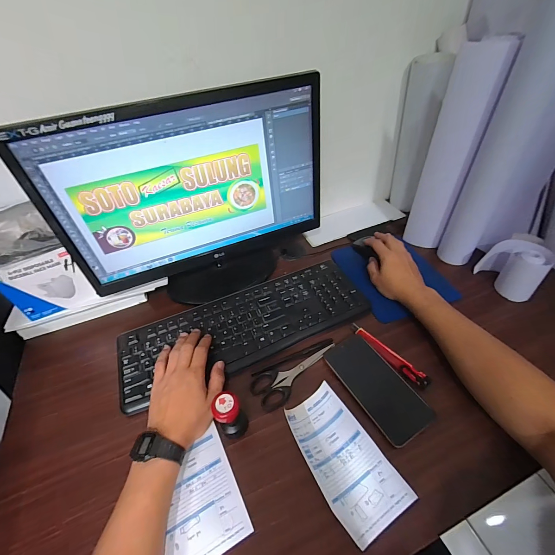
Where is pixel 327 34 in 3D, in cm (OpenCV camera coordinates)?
(10.3, -49.9, 59.6)

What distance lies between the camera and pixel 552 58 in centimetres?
36.6

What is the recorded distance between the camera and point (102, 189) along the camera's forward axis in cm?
41.5

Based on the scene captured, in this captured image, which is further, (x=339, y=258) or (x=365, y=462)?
(x=339, y=258)

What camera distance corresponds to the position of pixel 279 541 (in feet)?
1.059

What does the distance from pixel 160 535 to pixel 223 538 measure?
2.76 inches

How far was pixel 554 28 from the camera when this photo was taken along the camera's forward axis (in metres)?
0.353

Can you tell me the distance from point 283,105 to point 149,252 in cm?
32.2

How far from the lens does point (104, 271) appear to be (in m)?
0.489

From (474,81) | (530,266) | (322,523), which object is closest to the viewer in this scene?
(322,523)

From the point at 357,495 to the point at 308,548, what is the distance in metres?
0.078

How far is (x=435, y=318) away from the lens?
1.510 feet

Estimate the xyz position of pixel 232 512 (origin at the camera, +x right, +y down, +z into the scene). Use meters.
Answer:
(-0.053, 0.280, 0.344)

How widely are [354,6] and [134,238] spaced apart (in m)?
0.606

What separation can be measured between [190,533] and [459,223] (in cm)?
66.0

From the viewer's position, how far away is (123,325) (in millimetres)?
618

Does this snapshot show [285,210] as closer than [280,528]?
No

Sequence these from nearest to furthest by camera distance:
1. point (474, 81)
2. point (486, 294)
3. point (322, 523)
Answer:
1. point (322, 523)
2. point (474, 81)
3. point (486, 294)

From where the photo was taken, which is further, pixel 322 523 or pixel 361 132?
pixel 361 132

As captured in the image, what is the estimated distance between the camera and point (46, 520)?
0.352m

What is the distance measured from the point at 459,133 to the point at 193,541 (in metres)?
0.698

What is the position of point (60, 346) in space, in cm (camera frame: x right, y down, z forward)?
(-41.8, 13.4, 55.8)

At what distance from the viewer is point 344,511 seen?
1.084 ft
